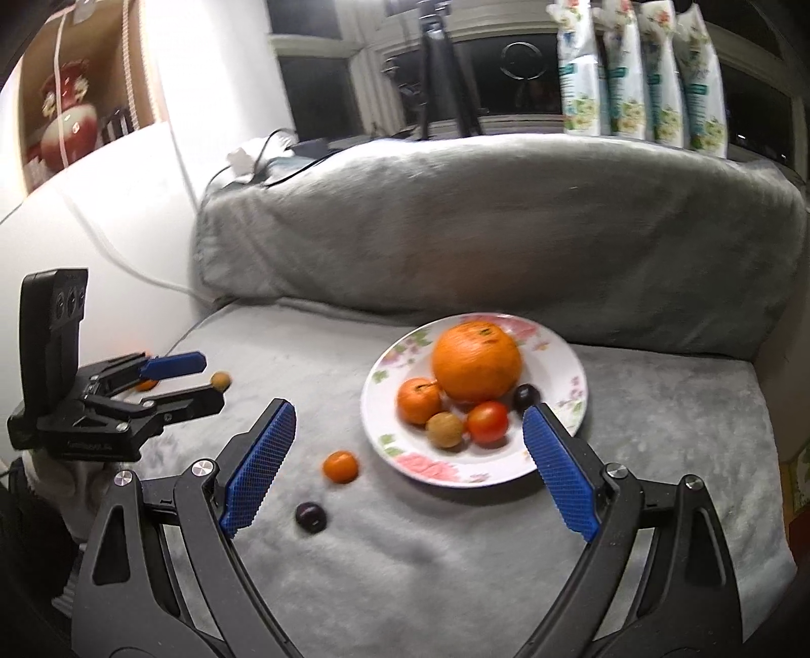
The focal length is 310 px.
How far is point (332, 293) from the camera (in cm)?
39.6
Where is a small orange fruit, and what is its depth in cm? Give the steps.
Location: (417, 396)
Endpoints: (419, 377), (419, 424)
Span in the image = 424 - 377 = 47 px
Physical span: about 3.7 cm
Distance from the camera = focal length * physical span / span in the image = 310 * 3.7 / 47 = 24.4 cm
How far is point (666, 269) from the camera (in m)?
0.198
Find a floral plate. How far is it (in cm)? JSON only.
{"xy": [552, 366], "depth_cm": 24.3}
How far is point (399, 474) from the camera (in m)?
0.217
